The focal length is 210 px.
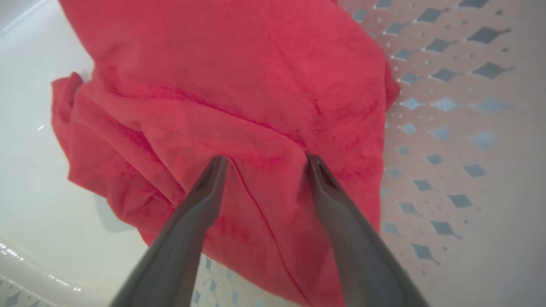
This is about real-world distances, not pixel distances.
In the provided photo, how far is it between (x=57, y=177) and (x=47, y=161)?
12 mm

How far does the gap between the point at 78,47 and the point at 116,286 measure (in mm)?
162

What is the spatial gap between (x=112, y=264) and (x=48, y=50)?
0.146 metres

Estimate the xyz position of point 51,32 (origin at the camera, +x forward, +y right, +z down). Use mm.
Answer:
(113, -132, -68)

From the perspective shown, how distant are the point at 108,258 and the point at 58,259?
0.033 meters

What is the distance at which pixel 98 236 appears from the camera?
14.3 cm

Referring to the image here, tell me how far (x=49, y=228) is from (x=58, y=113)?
0.085 m

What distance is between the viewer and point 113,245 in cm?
14.4

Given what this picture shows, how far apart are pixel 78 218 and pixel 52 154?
48 millimetres

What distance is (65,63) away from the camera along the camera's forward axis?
12.1 centimetres

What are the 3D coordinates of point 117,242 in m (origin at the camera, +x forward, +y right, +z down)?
(0.144, -0.112, 0.068)

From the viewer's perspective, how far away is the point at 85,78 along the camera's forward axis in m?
0.126

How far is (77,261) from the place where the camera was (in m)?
0.139

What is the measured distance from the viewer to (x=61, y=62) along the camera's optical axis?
0.394ft

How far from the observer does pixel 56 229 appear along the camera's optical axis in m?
0.138

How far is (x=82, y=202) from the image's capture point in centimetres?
14.0

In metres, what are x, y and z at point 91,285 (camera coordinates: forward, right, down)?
(0.138, -0.129, 0.098)

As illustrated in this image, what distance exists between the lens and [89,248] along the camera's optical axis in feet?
0.465
